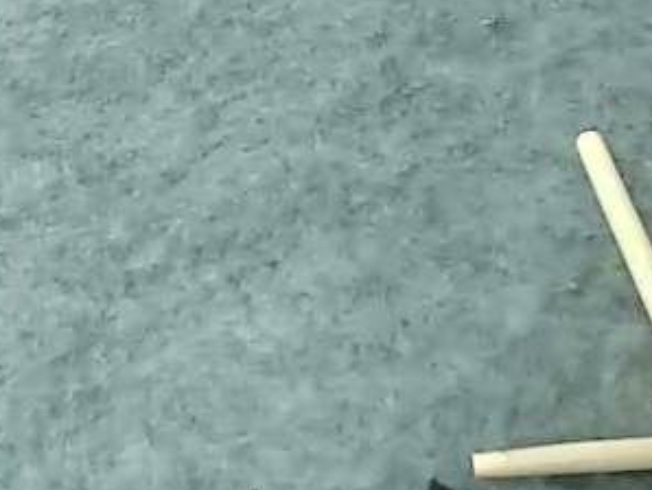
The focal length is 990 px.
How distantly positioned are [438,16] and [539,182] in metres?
0.042

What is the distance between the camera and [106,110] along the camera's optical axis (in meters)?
0.198

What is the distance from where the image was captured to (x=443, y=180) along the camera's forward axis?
18.1cm

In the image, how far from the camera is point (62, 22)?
8.26 inches

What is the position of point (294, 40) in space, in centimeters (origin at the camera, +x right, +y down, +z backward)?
(-0.6, -4.0, -20.0)

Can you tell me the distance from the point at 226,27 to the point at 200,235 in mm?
47

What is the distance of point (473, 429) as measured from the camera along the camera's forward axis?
0.159 meters

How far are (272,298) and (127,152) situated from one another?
0.043 m

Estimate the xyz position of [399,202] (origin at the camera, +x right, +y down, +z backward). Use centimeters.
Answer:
(1.3, -0.8, -18.0)

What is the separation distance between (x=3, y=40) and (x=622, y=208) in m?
0.128

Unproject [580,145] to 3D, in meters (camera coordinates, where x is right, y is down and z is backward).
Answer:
(0.046, -0.018, -0.180)

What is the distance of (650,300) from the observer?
0.164 meters

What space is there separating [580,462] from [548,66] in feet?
0.252

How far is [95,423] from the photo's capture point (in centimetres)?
16.8

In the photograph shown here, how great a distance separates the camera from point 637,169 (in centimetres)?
17.7

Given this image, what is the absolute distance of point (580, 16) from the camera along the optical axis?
0.636ft

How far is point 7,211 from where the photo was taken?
190mm

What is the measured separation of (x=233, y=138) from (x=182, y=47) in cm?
2.5
